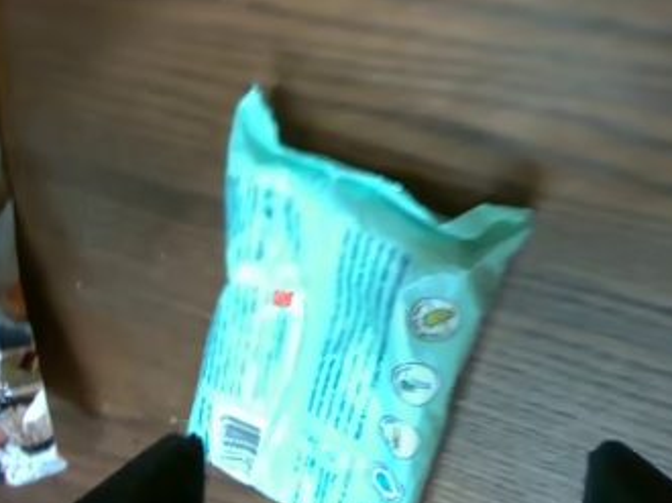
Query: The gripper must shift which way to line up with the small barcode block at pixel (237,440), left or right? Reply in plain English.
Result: With the gripper as reference, the small barcode block at pixel (237,440) sits to the left.
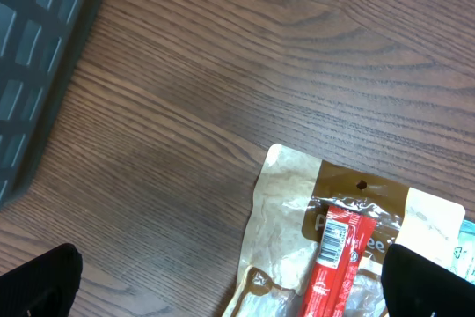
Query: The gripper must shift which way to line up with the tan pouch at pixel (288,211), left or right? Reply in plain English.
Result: With the gripper as reference, the tan pouch at pixel (288,211) sits to the right.
